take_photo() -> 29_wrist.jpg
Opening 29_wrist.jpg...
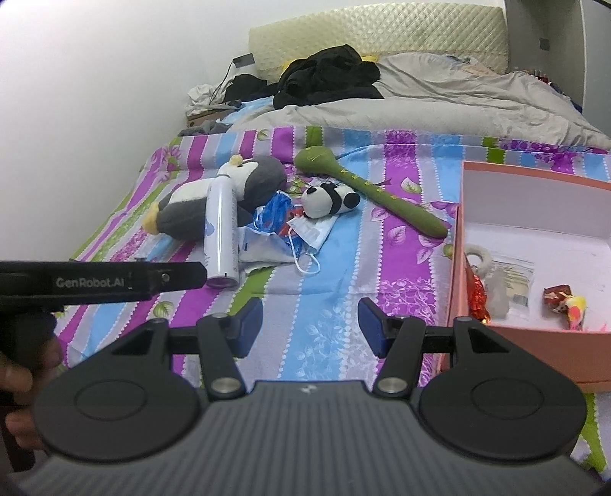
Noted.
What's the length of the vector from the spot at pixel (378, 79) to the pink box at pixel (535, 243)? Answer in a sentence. I get 92.1 centimetres.
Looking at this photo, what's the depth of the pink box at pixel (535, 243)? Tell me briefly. Roughly 36.1 centimetres.
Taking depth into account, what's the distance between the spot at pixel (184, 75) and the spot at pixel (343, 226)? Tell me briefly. Straight line: 189.3 centimetres.
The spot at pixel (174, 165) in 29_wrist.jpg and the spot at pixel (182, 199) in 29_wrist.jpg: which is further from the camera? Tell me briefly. Probably the spot at pixel (174, 165) in 29_wrist.jpg.
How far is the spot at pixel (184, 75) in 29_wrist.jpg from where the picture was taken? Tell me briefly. Somewhere near 166.1 centimetres.
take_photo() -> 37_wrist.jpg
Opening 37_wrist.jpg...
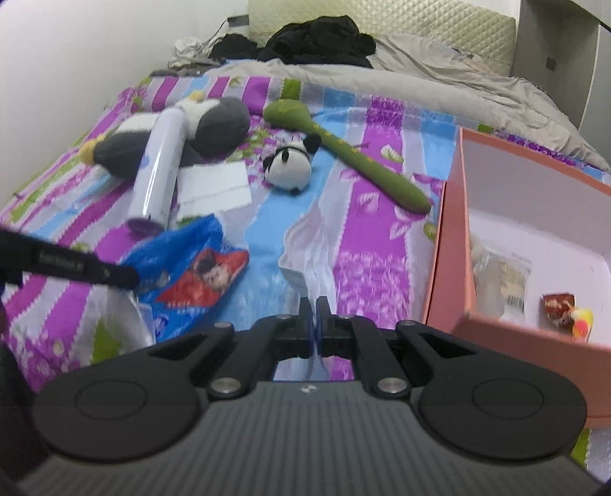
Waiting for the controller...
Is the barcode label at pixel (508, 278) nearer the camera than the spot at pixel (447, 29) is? Yes.
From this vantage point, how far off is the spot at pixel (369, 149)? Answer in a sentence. The camera is 47.5 centimetres from the spot at pixel (369, 149).
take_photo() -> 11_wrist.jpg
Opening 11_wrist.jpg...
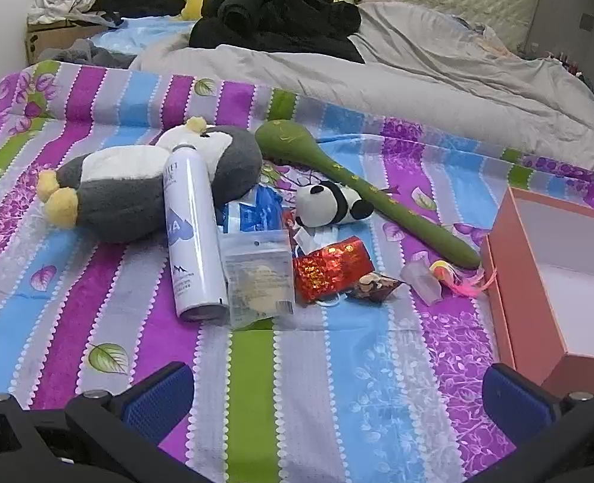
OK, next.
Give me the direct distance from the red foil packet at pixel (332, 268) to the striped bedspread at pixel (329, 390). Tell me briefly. About 15.6 centimetres, straight-line.
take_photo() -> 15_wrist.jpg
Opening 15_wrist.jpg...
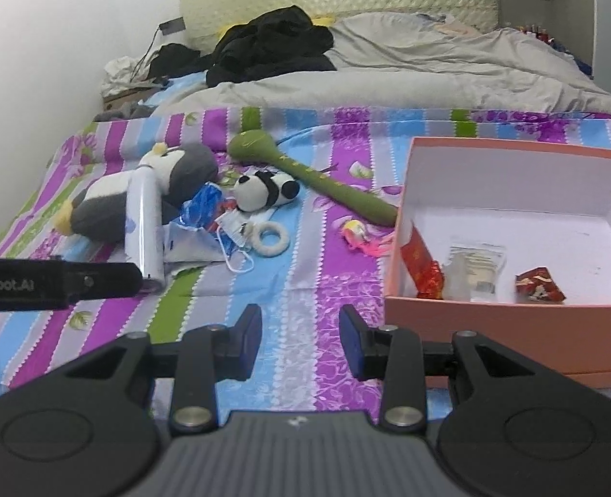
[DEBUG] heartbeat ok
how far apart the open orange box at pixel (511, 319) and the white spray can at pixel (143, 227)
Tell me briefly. Looks like 47.8 centimetres.
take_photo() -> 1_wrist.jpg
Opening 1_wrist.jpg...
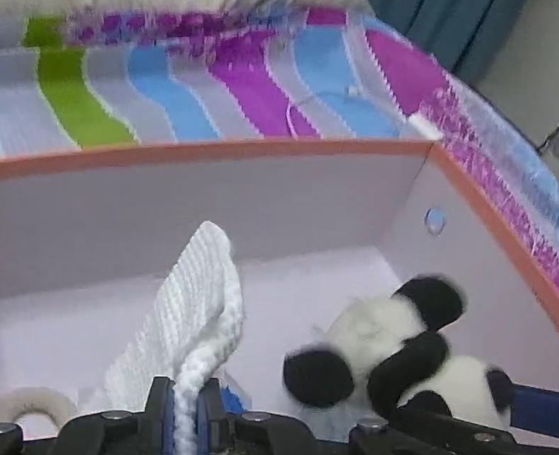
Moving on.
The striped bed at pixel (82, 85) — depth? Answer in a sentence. I'd estimate 47.3 centimetres.
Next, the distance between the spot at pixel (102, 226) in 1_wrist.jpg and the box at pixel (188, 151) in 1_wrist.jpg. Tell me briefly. Approximately 6.8 centimetres.
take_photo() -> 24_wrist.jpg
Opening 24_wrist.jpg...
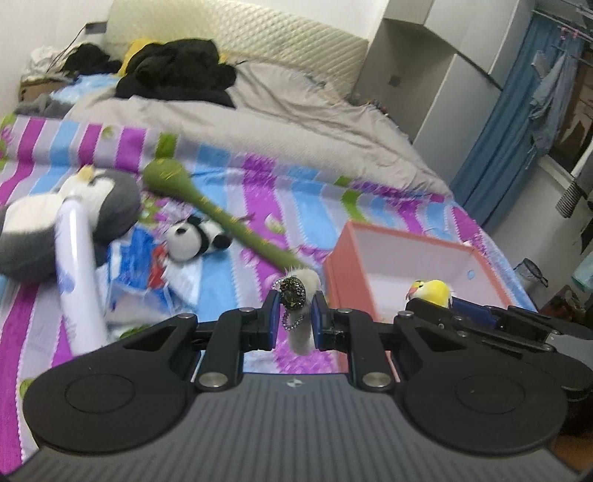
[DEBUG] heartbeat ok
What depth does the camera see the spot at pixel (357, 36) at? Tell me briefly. Roughly 159.4 centimetres from the viewpoint.
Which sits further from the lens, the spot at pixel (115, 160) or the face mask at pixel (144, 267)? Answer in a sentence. The spot at pixel (115, 160) is farther.
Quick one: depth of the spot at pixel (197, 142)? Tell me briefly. Roughly 60.7 centimetres.
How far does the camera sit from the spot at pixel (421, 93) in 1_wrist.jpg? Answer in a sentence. It's about 65.0 centimetres away.
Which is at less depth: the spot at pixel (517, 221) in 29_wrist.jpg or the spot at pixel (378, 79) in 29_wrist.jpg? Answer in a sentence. The spot at pixel (517, 221) in 29_wrist.jpg is closer to the camera.
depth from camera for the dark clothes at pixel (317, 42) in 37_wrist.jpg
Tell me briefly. 84.5 centimetres from the camera.
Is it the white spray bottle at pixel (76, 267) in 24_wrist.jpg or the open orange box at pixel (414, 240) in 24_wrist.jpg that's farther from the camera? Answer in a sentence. The more distant is the open orange box.
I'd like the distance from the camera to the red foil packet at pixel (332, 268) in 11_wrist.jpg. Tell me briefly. About 53.0 centimetres.
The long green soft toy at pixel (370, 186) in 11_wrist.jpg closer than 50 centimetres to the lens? No.
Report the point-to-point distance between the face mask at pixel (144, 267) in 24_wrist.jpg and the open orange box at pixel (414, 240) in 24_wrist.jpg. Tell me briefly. About 46.4 centimetres.
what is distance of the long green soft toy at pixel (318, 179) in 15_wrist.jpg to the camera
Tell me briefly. 59.8 centimetres from the camera.
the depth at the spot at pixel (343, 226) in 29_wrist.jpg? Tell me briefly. Looks like 50.8 centimetres.
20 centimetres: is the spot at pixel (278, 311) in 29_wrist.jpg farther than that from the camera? Yes.
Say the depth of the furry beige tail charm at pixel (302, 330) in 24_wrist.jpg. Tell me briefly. Looks like 13.6 centimetres.
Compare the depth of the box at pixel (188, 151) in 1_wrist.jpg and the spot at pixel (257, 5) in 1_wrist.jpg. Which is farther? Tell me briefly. The spot at pixel (257, 5) in 1_wrist.jpg.
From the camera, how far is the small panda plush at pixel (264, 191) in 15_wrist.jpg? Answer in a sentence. The camera is 57.4 centimetres from the small panda plush at pixel (264, 191) in 15_wrist.jpg.
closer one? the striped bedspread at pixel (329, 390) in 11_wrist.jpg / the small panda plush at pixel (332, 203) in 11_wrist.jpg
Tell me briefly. Looks like the striped bedspread.
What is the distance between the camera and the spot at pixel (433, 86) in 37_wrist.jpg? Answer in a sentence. It's about 57.3 centimetres away.
